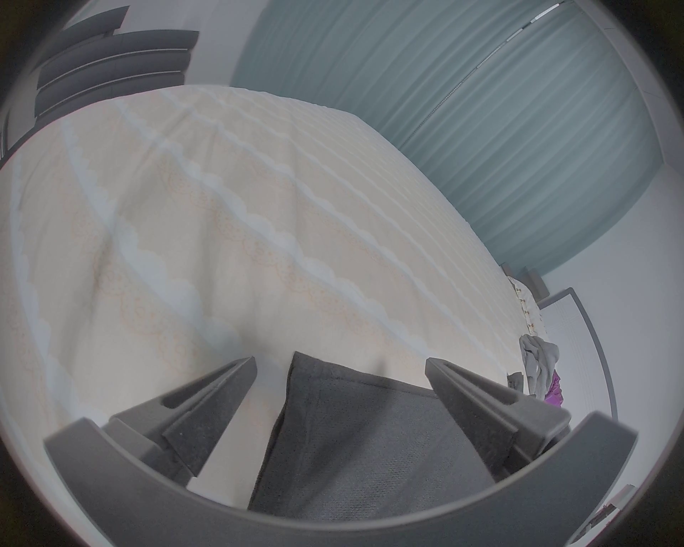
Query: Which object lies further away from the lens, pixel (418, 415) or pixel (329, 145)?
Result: Pixel (329, 145).
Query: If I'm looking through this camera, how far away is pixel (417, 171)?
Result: ~78.2 cm.
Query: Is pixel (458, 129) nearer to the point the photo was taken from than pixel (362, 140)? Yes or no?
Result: No.
